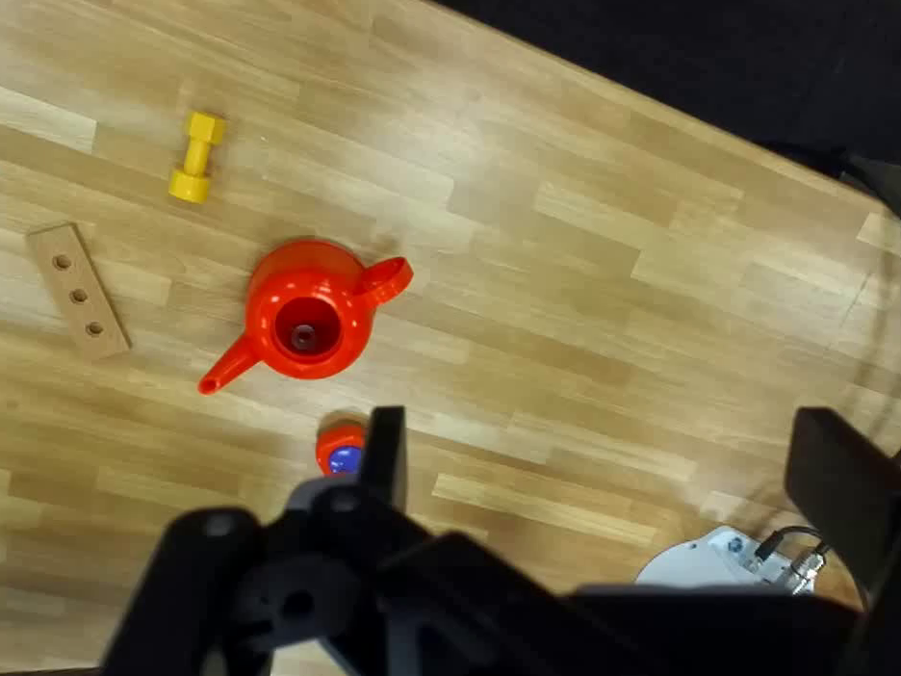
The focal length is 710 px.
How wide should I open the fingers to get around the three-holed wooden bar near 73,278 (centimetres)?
4.4cm.
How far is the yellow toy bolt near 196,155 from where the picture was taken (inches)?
21.5in.
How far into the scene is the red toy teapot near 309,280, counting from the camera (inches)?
21.3in.
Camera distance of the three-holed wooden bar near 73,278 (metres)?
0.584m.
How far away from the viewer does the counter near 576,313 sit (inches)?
26.3in.
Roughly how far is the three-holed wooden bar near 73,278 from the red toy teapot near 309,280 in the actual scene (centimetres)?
20.9cm.
